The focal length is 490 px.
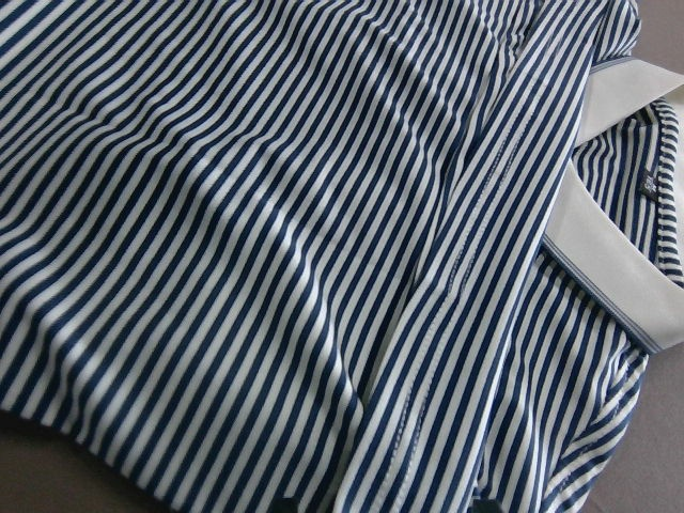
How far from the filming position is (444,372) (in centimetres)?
19.7

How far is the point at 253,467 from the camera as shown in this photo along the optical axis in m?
0.167

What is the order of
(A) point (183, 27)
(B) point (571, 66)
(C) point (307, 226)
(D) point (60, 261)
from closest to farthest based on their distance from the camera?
(D) point (60, 261)
(C) point (307, 226)
(A) point (183, 27)
(B) point (571, 66)

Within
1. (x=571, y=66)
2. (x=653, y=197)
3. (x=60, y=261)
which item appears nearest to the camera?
(x=60, y=261)

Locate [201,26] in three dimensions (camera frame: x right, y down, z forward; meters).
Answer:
(-0.069, -0.111, 0.240)

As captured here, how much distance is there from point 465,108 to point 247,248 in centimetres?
14.5

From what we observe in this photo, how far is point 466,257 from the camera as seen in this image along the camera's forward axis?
22.3 centimetres

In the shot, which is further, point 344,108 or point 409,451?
point 344,108

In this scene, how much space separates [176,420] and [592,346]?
0.174 metres

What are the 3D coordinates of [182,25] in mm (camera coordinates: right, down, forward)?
(-77, -110, 236)

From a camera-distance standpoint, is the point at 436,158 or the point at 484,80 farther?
the point at 484,80

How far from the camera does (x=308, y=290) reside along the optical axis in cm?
19.1

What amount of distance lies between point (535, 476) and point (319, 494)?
0.083 meters

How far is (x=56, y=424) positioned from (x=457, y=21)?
0.278m

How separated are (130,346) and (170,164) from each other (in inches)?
2.91

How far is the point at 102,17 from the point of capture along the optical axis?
224 mm

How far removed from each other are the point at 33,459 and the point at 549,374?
198 millimetres

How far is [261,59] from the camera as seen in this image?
241 mm

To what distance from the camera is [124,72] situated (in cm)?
21.6

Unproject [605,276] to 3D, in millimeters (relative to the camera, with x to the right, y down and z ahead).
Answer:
(124, 10, 233)

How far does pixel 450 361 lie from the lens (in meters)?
0.200

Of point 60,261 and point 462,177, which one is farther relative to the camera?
point 462,177

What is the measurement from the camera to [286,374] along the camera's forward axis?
0.597 feet
